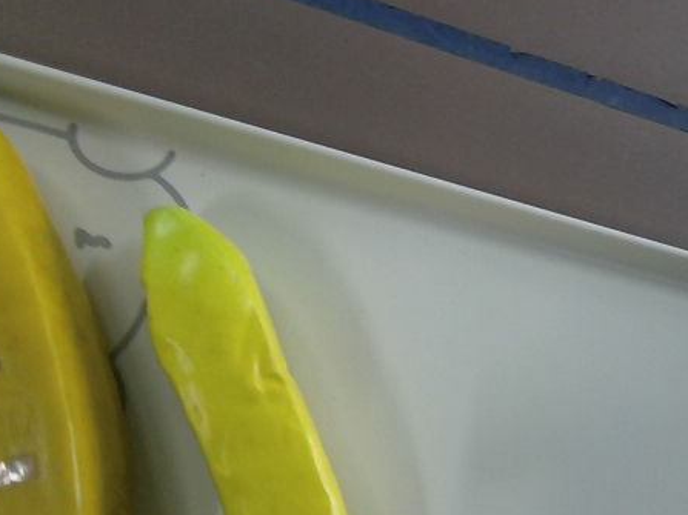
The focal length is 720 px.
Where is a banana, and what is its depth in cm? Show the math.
Location: (219, 351)
Opposite edges: (196, 434), (304, 403)
Apparent span = sqrt((304 - 196)^2 + (434 - 403)^2) = 112 px
Actual span: about 2.9 cm
Distance = focal length * actual span / apparent span = 720 * 2.9 / 112 = 18.6 cm
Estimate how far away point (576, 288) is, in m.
0.250
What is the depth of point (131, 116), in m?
0.219
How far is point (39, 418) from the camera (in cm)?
17.6
